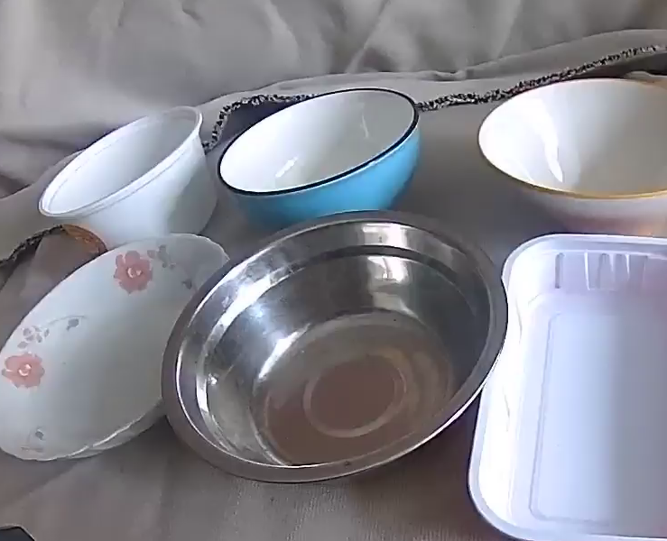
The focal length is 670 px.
Input: Camera distance of the spot at (336, 106)?
Output: 50.0 cm.
Input: how far away is the spot at (401, 68) from the spot at (336, 106)
Output: 20.7 cm.
Input: What's the camera's distance to the spot at (368, 439)?
Output: 33.0 cm.
Input: How much distance separates the camera from the spot at (322, 171)?
Output: 50.0 cm.
Input: If you measured straight from the spot at (322, 171) to the spot at (599, 61) with a ruler, what would you get?
Output: 27.1 cm.
Input: What distance separates the spot at (641, 326) from the camera?
Output: 33.3 cm.
